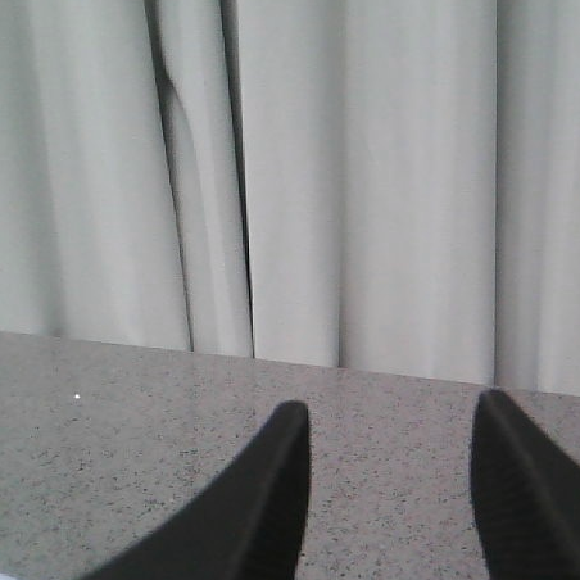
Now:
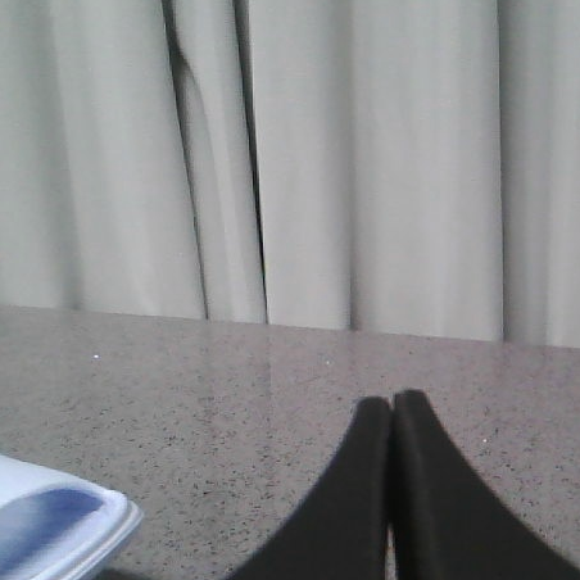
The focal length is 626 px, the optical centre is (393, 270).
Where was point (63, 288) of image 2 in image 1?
[45, 313]
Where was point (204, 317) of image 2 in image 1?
[189, 349]
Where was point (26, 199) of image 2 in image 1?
[7, 224]
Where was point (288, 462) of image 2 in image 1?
hidden
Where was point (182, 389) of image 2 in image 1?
[165, 439]
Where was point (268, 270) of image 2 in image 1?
[256, 305]
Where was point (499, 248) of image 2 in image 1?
[492, 292]
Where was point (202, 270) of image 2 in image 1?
[188, 301]
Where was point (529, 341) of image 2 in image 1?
[520, 386]
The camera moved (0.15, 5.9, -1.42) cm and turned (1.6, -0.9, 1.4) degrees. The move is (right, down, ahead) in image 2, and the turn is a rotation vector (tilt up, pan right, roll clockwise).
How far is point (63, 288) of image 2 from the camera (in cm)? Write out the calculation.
Same point in image 1: (45, 313)
Lens distortion: small
Without the rotation = (45, 313) rotated by (-1.6, 0.9, -1.4) degrees = (58, 338)
Shift in y = 338 - 288 = 50 px
Pixels from centre = 338 - 270 = 68 px
Depth = (focal length × move down - pixels from centre × move ahead) / shift = (626 × 5.9 - 68 × (-1.42)) / 50 = (3693.4 - (-96.56)) / 50 = 3789.96 / 50 = 75.8 cm
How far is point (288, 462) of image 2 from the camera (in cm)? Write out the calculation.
Same point in image 1: hidden, so can't triangulate
Depth ≈ 43.7 cm
